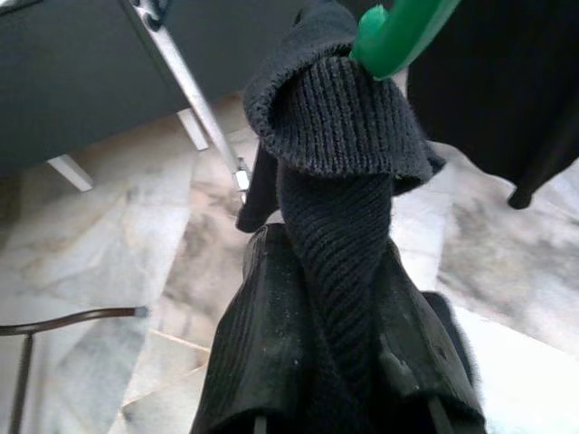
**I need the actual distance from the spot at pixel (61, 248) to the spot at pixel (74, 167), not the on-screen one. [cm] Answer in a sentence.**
The distance from the spot at pixel (61, 248) to the spot at pixel (74, 167) is 23.7 centimeters.

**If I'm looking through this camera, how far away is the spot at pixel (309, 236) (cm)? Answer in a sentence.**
Looking through the camera, the spot at pixel (309, 236) is about 6.4 centimeters away.

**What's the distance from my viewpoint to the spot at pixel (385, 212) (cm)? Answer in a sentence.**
The picture puts the spot at pixel (385, 212) at a depth of 6.6 centimeters.

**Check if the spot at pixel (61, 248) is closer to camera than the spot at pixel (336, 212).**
No.

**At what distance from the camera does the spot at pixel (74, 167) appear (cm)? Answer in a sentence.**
The distance from the camera to the spot at pixel (74, 167) comes out to 106.6 centimeters.

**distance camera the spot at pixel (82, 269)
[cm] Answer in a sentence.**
The distance between the lens and the spot at pixel (82, 269) is 97.6 centimeters.

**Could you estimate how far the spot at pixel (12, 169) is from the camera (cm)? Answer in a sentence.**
The estimated depth of the spot at pixel (12, 169) from the camera is 90.5 centimeters.

